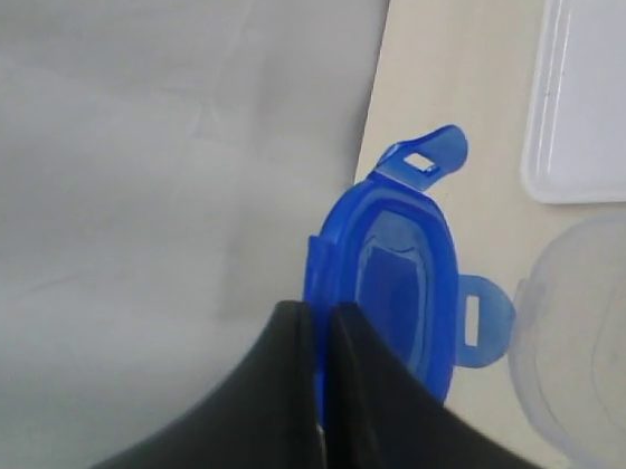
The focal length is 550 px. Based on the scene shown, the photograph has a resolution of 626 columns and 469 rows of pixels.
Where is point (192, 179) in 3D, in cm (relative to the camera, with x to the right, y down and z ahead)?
(-11.5, -5.3, 53.1)

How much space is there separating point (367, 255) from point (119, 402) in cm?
42.7

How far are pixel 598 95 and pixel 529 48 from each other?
83 millimetres

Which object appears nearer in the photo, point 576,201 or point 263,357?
point 263,357

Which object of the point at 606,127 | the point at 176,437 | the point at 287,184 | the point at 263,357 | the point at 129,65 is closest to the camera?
the point at 176,437

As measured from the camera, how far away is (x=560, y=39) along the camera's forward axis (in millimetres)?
388

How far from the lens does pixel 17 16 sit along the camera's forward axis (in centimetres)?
46.3

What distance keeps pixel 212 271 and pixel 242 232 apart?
0.048 meters

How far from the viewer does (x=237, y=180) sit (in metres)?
0.550

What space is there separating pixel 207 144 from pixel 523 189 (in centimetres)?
29.6

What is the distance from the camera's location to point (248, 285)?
1.843ft

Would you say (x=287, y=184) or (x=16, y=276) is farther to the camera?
(x=287, y=184)

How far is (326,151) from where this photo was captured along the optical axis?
0.593 meters

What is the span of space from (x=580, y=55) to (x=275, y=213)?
31.4 centimetres

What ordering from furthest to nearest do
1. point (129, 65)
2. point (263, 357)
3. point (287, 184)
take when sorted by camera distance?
point (287, 184) > point (129, 65) > point (263, 357)

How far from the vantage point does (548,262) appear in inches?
14.46

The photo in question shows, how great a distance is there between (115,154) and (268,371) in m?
0.456

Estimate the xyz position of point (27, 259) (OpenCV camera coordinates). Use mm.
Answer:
(-240, 21, 474)

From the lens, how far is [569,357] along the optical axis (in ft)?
1.126

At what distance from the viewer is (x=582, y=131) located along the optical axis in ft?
1.180

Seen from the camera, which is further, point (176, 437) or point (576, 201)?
point (576, 201)

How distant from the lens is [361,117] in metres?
0.609

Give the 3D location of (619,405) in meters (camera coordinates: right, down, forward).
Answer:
(0.173, 0.097, 0.311)
